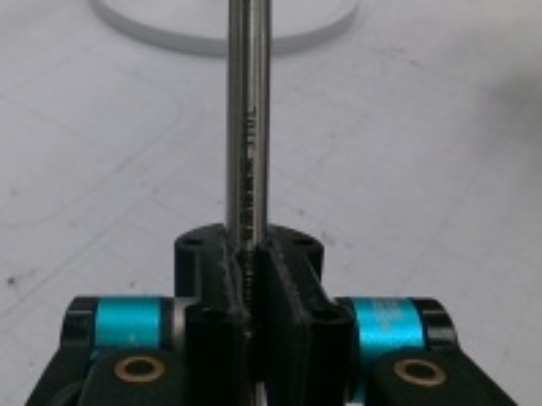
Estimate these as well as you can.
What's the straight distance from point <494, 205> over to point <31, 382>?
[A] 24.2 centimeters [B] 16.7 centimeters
A
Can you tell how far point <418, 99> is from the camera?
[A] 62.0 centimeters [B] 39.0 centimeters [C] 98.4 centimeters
B
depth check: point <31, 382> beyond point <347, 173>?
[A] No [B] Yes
A
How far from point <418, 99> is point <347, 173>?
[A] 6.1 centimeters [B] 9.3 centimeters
B
